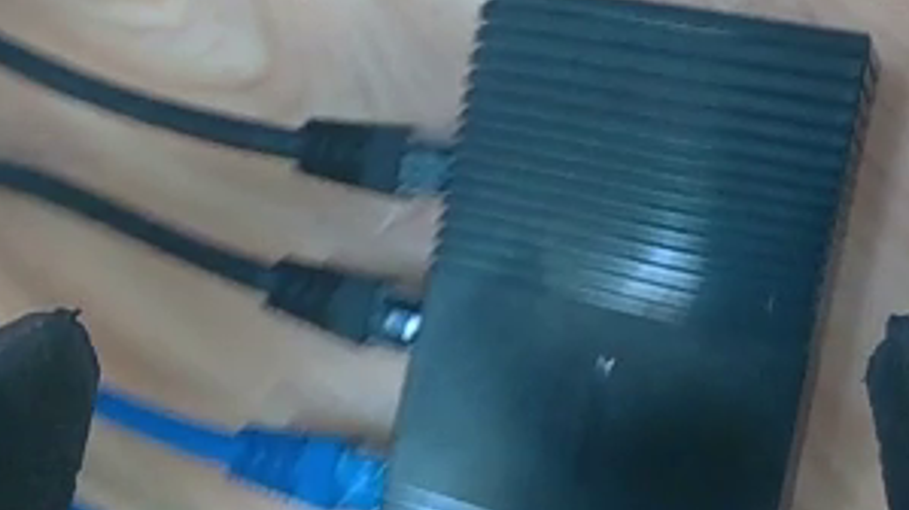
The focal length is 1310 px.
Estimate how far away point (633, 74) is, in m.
0.21
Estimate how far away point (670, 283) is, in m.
0.21
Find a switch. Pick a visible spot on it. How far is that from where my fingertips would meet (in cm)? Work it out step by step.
Where the fingertips would meet: pixel (463, 351), depth ≈ 14.9 cm
Switch: pixel (624, 475), depth ≈ 20.8 cm
Forward = object depth - fingertip depth = 20.8 - 14.9 = 5.9 cm
Right of the fingertips ≈ 2.3 cm
Down from the fingertips ≈ 2.7 cm
Total distance = √(forward² + right² + down²) = √(5.9² + 2.3² + 2.7²) = 6.9 cm
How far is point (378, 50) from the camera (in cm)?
25.6
